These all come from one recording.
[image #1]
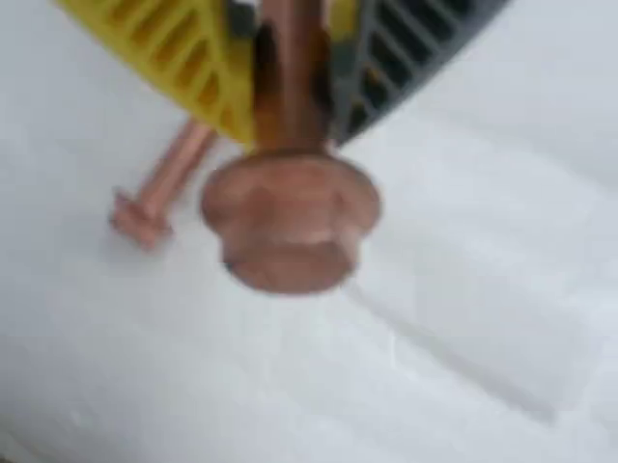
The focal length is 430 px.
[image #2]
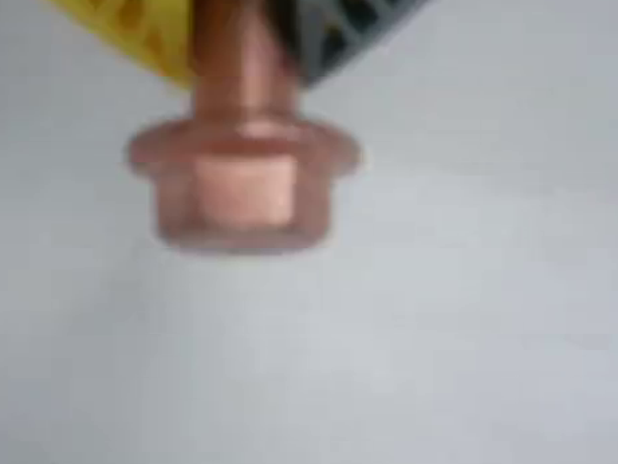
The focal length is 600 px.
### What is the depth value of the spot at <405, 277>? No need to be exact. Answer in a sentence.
The depth of the spot at <405, 277> is 21 centimetres.

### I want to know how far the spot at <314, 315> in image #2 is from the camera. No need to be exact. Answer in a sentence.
The image puts the spot at <314, 315> in image #2 at a depth of 20 centimetres.

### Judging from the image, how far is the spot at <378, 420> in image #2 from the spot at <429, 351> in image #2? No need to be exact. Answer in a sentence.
The direct distance between the spot at <378, 420> in image #2 and the spot at <429, 351> in image #2 works out to 3 centimetres.

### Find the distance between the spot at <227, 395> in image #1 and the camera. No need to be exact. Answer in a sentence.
By my estimate, the spot at <227, 395> in image #1 is 28 centimetres from the camera.

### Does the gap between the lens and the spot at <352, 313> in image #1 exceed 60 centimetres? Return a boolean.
false

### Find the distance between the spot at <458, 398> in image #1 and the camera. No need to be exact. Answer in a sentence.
From where the picture was taken, the spot at <458, 398> in image #1 is about 27 centimetres away.

